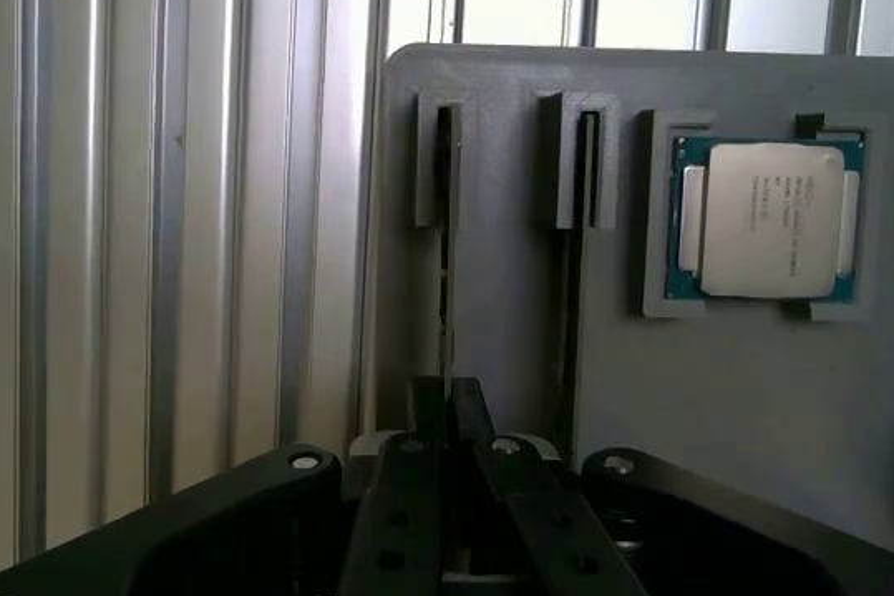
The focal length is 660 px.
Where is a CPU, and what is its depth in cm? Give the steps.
Position in the image: (765, 221)
Endpoints: (672, 215), (856, 219)
Apparent span = √((856 − 672)² + (219 − 215)²) = 184 px
Real span ≈ 5.1 cm
Depth = focal length × real span ÷ apparent span = 660 × 5.1 ÷ 184 = 18.3 cm
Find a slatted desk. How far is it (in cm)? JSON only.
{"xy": [111, 236], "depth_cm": 19.6}
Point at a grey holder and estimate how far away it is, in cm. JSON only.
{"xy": [723, 420], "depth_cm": 19.2}
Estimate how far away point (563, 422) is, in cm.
18.5
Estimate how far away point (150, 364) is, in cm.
19.7
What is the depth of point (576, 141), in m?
0.164
